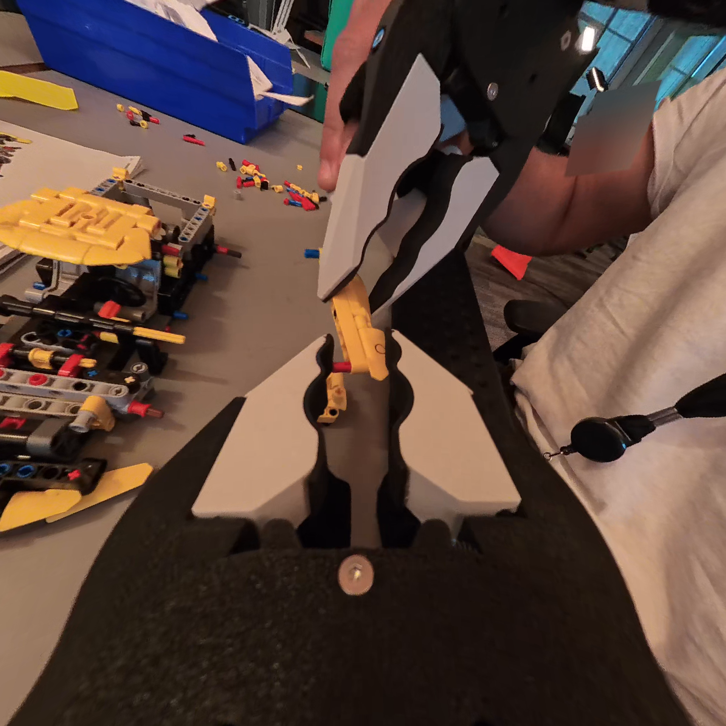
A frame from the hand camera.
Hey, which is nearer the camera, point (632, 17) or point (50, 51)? point (50, 51)
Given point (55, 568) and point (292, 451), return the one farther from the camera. point (55, 568)
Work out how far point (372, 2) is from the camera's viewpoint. 141 mm
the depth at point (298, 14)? 2611 mm
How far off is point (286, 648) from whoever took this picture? 42 mm
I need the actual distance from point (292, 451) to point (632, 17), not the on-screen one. 7286 mm
